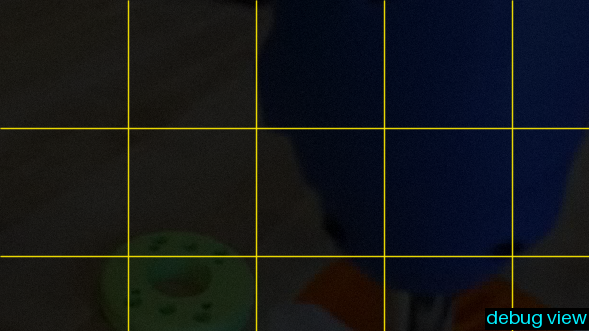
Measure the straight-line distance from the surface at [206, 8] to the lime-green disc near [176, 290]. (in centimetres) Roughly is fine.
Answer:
The 3D distance between the surface at [206, 8] and the lime-green disc near [176, 290] comes to 51 centimetres.
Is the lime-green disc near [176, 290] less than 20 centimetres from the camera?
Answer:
no
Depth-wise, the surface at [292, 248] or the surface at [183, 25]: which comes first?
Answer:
In the comparison between the surface at [292, 248] and the surface at [183, 25], the closer to the camera is the surface at [292, 248].
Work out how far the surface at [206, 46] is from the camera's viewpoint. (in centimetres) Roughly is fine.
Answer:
The surface at [206, 46] sits 74 centimetres from the camera.
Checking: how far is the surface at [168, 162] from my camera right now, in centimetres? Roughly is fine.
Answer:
The scene depth at the surface at [168, 162] is 53 centimetres.
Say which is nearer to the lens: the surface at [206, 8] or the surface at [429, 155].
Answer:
From the camera's viewpoint, the closer of the surface at [206, 8] and the surface at [429, 155] is the surface at [429, 155].
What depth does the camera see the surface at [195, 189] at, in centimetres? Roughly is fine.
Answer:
In camera coordinates, the surface at [195, 189] has a depth of 51 centimetres.
